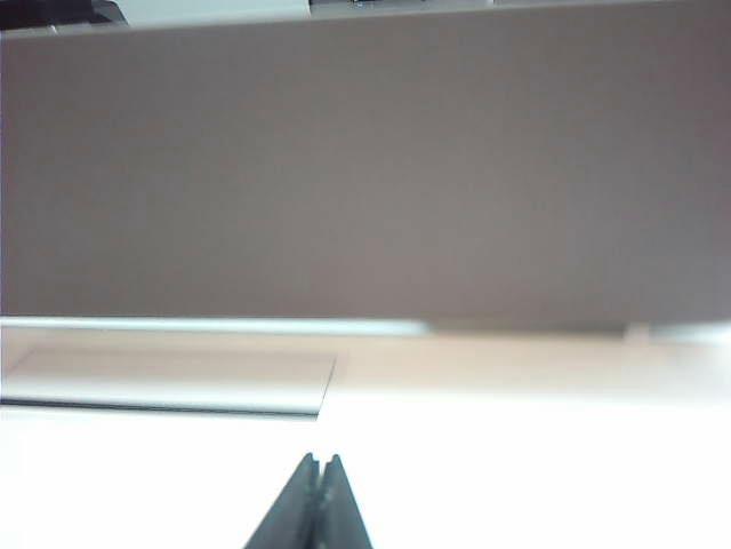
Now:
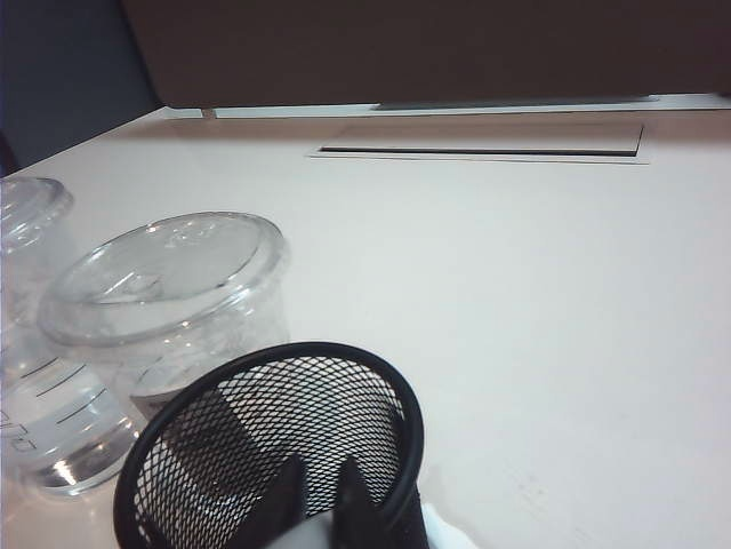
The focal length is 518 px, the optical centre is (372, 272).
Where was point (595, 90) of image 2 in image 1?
[296, 318]
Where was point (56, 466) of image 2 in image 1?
out of view
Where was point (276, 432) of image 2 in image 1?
out of view
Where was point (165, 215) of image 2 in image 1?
out of view
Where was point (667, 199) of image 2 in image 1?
hidden
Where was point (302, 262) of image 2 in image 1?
out of view
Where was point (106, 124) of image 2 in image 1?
out of view
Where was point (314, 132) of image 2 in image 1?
out of view
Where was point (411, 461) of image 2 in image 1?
out of view
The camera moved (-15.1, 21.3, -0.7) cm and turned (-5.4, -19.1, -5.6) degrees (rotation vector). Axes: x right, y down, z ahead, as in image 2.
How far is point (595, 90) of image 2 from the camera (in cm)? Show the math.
Match in image 1: (296, 318)
Lens distortion: small
With the camera's turn undone = (296, 318) rotated by (5.4, 19.1, 5.6) degrees = (468, 270)
Disparity in y = 270 − 90 = 180 px
Pixels from centre = 270 − 272 = -2 px
Depth = (focal length × move down − pixels from centre × move ahead) / disparity = (518 × 21.3 − (-2) × (-0.7)) / 180 = (11033.4 − 1.4) / 180 = 11032 / 180 = 61.3 cm
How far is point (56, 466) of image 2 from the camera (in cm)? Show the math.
Match in image 1: out of view, so can't triangulate
Depth ≈ 25.8 cm
